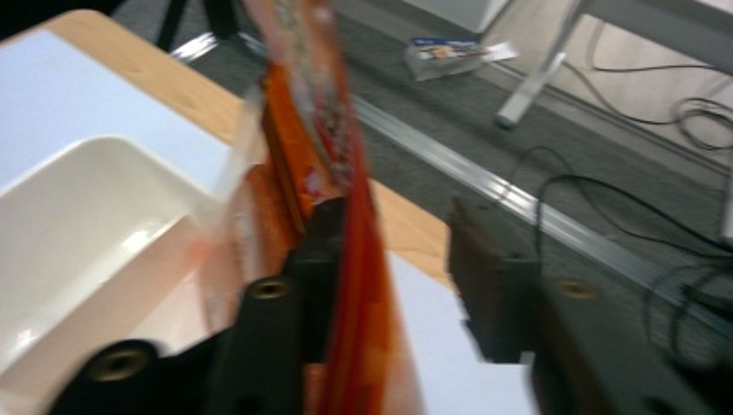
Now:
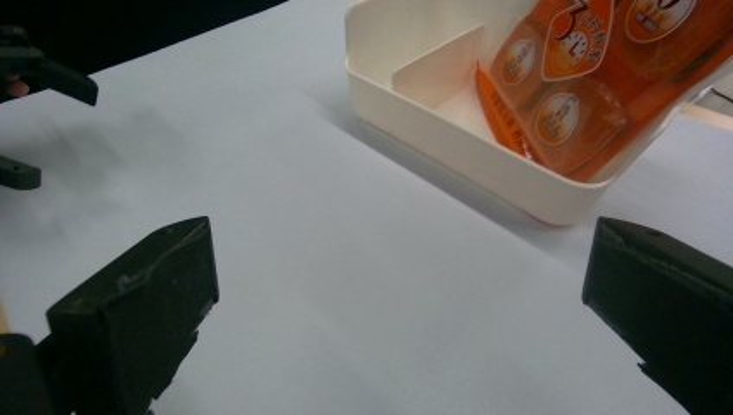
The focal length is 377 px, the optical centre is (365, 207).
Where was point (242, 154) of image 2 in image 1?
out of view
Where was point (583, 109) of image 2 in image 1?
out of view
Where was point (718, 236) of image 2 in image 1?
out of view
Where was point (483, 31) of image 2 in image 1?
[191, 219]
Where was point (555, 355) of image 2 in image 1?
out of view
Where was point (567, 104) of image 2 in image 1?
out of view
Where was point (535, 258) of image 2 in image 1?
out of view
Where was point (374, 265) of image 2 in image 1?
out of view
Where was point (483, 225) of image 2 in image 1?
out of view
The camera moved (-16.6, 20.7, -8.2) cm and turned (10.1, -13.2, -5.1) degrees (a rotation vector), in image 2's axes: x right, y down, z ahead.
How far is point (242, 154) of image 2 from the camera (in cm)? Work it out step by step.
Same point in image 1: out of view, so can't triangulate
Depth by eye ≈ 33.3 cm
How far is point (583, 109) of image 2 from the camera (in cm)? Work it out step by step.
Same point in image 1: out of view, so can't triangulate
Depth by eye ≈ 24.4 cm
